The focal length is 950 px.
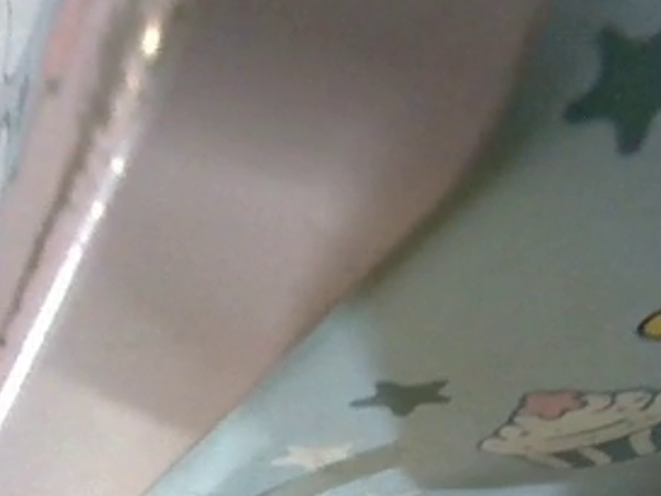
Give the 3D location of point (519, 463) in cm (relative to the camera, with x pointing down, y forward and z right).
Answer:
(1.9, 8.3, 1.7)

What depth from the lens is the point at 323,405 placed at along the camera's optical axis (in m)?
0.07

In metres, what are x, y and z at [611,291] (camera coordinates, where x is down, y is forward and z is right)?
(0.003, 0.060, 0.018)

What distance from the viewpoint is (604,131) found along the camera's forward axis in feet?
0.16

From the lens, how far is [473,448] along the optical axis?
80 mm

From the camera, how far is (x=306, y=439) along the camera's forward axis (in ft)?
0.25

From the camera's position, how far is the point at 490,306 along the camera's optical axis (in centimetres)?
6.0

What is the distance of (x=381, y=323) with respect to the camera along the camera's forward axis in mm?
61

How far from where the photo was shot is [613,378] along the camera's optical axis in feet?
0.23

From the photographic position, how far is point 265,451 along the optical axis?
3.03 inches

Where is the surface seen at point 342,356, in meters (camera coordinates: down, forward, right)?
(0.007, 0.064, 0.001)

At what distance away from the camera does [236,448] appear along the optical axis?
0.08 meters
